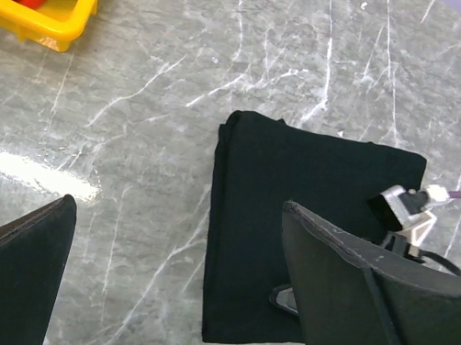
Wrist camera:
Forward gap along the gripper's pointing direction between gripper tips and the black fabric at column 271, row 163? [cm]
16.8 cm
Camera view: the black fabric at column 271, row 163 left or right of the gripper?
right
